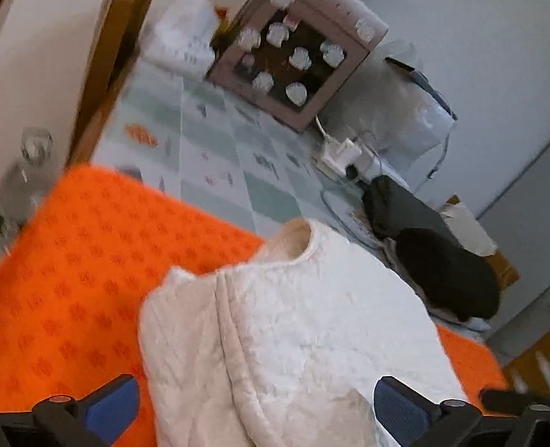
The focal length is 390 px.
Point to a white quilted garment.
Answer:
[290, 329]

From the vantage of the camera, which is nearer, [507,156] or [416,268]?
[416,268]

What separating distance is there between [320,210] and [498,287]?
384 millimetres

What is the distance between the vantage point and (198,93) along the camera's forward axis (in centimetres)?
70.0

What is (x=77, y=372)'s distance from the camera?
0.179 m

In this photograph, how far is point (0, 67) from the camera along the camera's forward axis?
0.821 meters

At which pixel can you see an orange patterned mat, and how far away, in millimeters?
(70,287), 218 millimeters

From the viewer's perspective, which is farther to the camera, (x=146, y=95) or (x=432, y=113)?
(x=432, y=113)

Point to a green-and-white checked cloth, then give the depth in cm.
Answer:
[222, 156], 53.6 cm

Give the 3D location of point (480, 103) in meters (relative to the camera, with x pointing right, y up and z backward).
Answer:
(0.712, 0.444, -1.196)

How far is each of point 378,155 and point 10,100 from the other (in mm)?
997

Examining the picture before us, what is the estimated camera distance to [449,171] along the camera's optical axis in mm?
1357

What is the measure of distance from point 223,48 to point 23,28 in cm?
55.5

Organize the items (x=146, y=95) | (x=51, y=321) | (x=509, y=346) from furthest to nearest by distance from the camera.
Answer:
(x=509, y=346), (x=146, y=95), (x=51, y=321)

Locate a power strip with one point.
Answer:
(343,156)

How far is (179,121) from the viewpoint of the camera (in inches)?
21.04

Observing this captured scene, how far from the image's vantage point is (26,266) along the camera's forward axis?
22.0 cm

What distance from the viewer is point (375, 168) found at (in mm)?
853

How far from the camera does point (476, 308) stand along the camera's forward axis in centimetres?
63.2

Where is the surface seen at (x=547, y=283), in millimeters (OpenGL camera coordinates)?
(1033, -182, -1211)

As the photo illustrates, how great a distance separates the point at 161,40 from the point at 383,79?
1.753 ft
